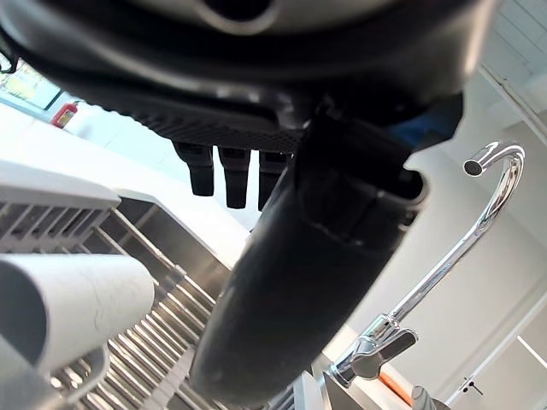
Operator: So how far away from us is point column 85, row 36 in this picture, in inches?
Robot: 1.7 in.
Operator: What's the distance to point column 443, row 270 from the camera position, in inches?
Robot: 16.4 in.
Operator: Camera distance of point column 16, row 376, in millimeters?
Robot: 134 mm.
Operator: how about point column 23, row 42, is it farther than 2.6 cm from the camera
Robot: Yes.
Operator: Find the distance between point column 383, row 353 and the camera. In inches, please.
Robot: 15.1 in.
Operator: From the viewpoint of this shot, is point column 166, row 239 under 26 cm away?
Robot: No.
